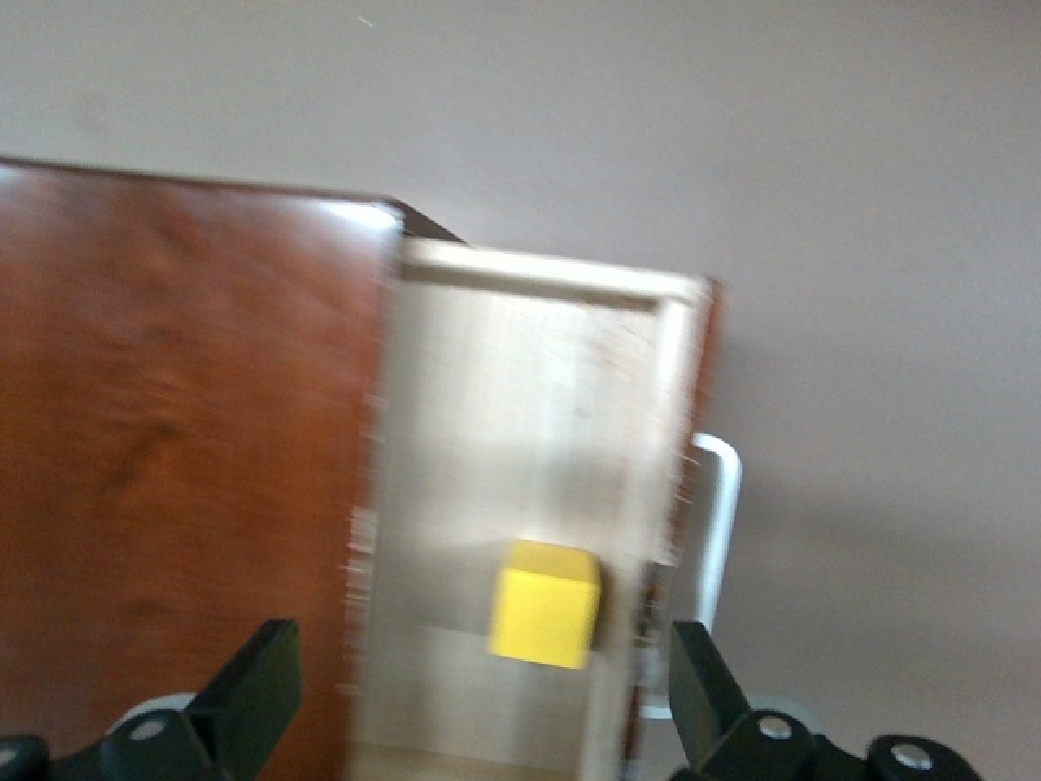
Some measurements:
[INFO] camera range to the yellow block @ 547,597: 13.2 inches
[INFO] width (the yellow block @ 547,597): 2.1 inches
